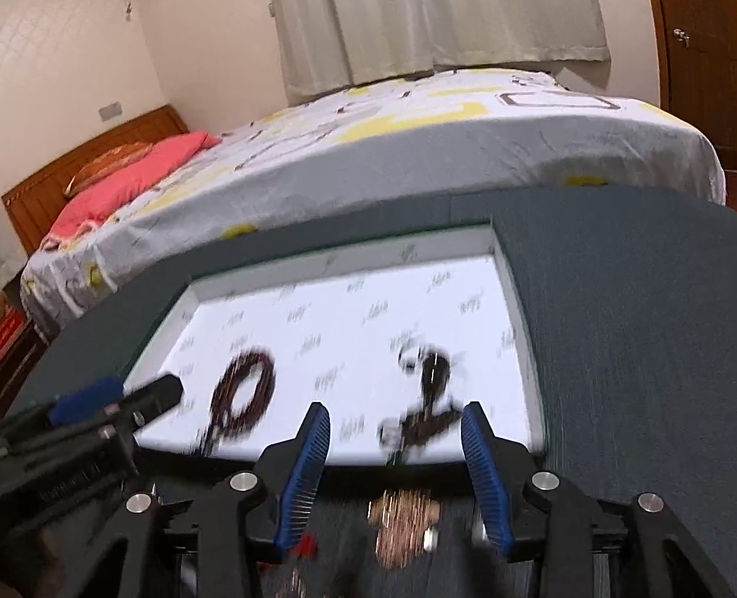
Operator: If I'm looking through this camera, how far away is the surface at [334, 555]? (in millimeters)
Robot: 149
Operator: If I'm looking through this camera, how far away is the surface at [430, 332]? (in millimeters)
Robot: 255
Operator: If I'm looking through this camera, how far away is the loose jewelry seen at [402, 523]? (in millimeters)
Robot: 148
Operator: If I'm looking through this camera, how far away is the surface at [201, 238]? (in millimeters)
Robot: 657
